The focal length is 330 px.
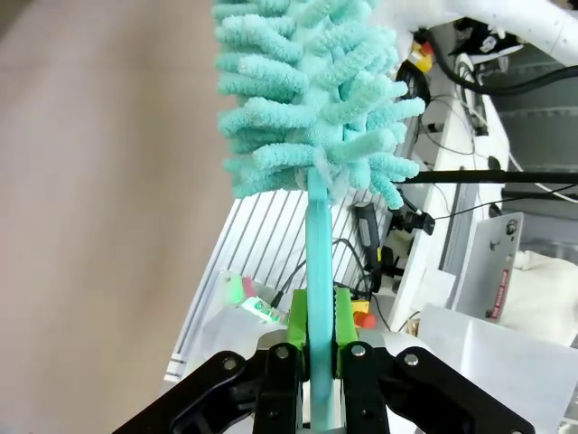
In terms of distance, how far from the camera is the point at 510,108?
8.217 feet

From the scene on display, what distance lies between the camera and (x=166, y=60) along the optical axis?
36.1 centimetres

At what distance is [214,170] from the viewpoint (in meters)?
0.418

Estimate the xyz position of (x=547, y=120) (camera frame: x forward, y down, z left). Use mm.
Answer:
(2162, -901, -2292)

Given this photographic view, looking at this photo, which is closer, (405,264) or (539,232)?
(405,264)

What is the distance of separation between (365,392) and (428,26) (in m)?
0.790

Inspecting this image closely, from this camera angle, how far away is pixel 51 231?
0.983 feet

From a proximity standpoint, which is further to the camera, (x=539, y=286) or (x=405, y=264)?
(x=539, y=286)

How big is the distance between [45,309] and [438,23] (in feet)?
2.917

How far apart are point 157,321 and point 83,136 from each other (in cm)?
24.4

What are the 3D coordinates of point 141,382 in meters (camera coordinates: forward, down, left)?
(0.372, 0.215, 0.199)

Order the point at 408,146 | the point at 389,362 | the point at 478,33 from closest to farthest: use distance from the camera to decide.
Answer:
the point at 389,362
the point at 408,146
the point at 478,33

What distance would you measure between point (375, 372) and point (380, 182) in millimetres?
71

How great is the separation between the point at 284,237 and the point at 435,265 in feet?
1.470

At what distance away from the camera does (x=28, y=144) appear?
0.273 metres

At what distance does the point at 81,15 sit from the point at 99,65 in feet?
0.251

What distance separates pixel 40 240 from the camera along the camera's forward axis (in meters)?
0.292

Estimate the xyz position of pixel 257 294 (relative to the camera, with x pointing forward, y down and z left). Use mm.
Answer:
(621, 139, 62)

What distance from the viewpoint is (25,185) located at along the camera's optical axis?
10.89 inches

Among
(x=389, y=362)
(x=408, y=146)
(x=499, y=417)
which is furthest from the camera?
(x=408, y=146)

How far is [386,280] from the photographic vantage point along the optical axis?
82.0 centimetres

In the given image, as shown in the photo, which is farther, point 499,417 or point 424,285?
point 424,285

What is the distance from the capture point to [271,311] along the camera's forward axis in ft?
1.926
